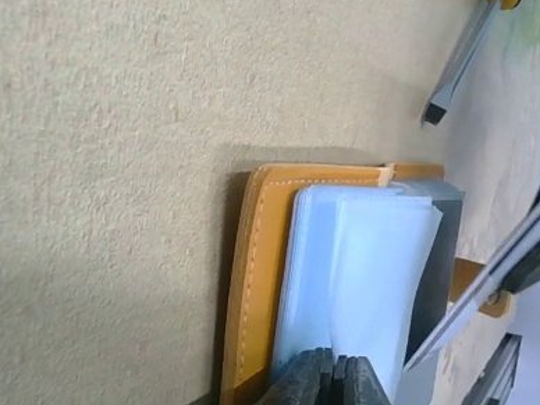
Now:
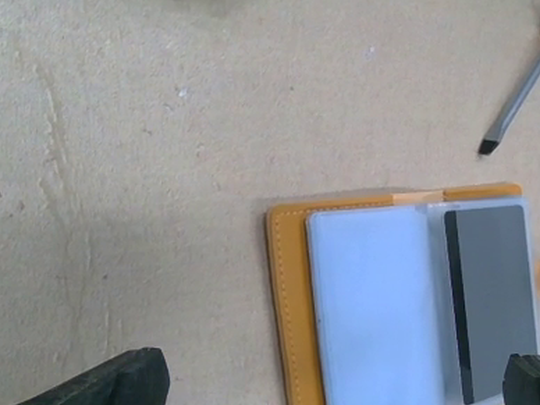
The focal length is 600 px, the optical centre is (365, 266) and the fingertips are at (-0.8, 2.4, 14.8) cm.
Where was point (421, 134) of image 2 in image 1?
[389, 80]
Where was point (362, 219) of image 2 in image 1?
[375, 208]
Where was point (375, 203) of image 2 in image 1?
[362, 180]
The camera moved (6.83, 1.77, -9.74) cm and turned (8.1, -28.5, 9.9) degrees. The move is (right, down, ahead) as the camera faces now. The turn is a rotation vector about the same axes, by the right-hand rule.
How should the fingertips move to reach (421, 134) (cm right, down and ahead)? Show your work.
In image 1: (389, 80)
Lens distortion: small
Corrected for the turn = (389, 80) rotated by (-8.1, 28.5, -9.9) degrees = (683, 122)
Disparity in x = 683 - 421 = 262 px
Pixels from centre = 683 - 365 = 318 px
Depth = (focal length × move right - pixels from centre × move ahead) / disparity = (600 × 6.83 - 318 × (-9.74)) / 262 = (4098 - (-3097.32)) / 262 = 7195.32 / 262 = 27.5 cm
Right of the camera = (x - centre x) × depth / focal length = (421 - 365) × 27.5 / 600 = 2.6 cm
Down from the camera = (y - centre y) × depth / focal length = (134 - 266) × 27.5 / 600 = -6.0 cm
From the fingertips = (right, down, depth) - fingertips = (2.6, -6.0, 27.5) - (-0.8, 2.4, 14.8) = (3.4, -8.4, 12.7) cm
Would closing now pinch that exact spot? no
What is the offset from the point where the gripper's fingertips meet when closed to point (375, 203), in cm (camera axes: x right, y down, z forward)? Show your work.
In image 1: (362, 180)
Lens distortion: small
Corrected for the turn = (362, 180) rotated by (-8.1, 28.5, -9.9) degrees = (674, 235)
Disparity in x = 674 - 375 = 299 px
Pixels from centre = 674 - 365 = 309 px
Depth = (focal length × move right - pixels from centre × move ahead) / disparity = (600 × 6.83 - 309 × (-9.74)) / 299 = (4098 - (-3009.66)) / 299 = 7107.66 / 299 = 23.8 cm
Right of the camera = (x - centre x) × depth / focal length = (375 - 365) × 23.8 / 600 = 0.4 cm
Down from the camera = (y - centre y) × depth / focal length = (203 - 266) × 23.8 / 600 = -2.5 cm
From the fingertips = (right, down, depth) - fingertips = (0.4, -2.5, 23.8) - (-0.8, 2.4, 14.8) = (1.2, -4.9, 9.0) cm
Would closing now pinch that exact spot? no
